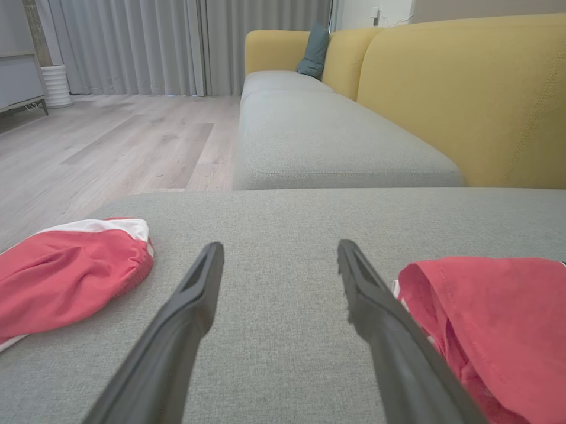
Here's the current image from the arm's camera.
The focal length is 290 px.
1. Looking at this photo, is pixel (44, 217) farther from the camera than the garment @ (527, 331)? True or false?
true
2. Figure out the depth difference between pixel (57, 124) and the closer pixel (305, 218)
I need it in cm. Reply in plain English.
I'd say 182.4 cm.
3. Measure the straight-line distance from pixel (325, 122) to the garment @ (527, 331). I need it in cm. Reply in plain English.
Approximately 79.4 cm.
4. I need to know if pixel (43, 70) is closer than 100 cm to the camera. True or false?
false
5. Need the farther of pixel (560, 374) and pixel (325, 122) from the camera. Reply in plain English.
The more distant is pixel (325, 122).
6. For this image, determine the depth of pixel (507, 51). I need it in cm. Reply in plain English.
Looks like 64.8 cm.
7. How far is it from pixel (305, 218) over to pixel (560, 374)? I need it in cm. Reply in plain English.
I get 28.2 cm.
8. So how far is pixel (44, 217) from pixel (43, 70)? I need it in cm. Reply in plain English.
Approximately 233.1 cm.
